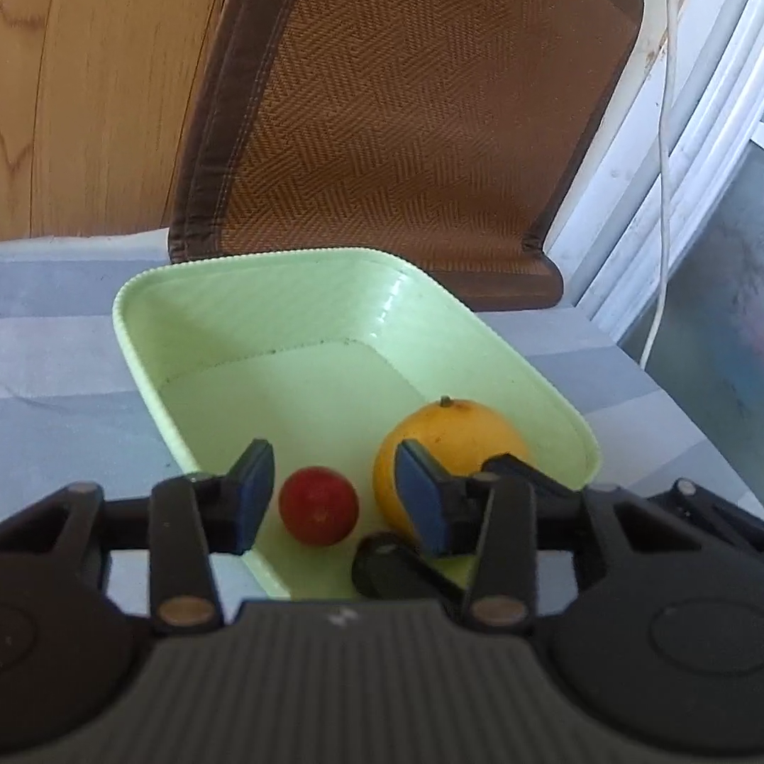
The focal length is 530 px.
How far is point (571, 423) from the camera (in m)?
0.23
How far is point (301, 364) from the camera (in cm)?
27.5
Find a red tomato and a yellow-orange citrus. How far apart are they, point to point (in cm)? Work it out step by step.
Red tomato: pixel (319, 506), depth ≈ 17.3 cm
Yellow-orange citrus: pixel (464, 431), depth ≈ 18.3 cm
Gap across the image ≈ 5.7 cm
Depth gap = 18.3 - 17.3 = 1.0 cm
Distance = √(gap across the image² + depth gap²) = √(5.7² + 1.0²) = 5.8 cm
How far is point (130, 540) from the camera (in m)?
0.09
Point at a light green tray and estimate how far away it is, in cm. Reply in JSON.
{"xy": [202, 286], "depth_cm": 22.9}
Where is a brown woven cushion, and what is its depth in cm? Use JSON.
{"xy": [401, 91], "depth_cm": 32.2}
